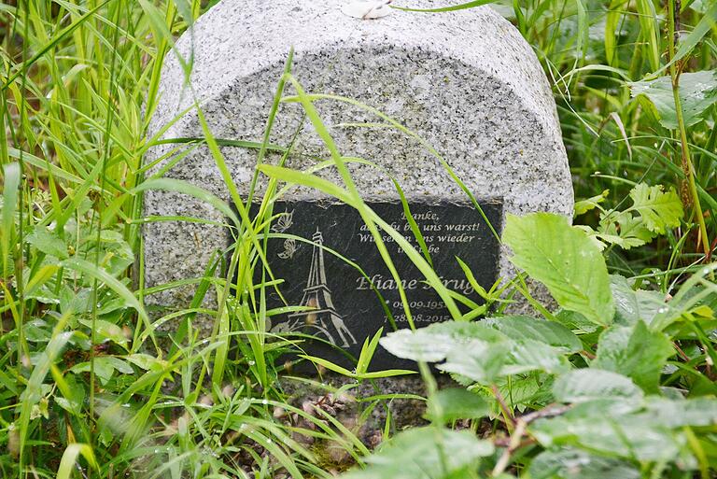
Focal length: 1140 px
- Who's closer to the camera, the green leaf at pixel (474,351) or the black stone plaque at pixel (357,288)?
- the green leaf
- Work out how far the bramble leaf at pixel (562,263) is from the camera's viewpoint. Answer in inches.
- approx. 31.3 inches
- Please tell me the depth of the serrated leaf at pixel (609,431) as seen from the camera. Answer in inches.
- approx. 25.1 inches
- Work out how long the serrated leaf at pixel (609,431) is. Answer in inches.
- approx. 3.4 inches
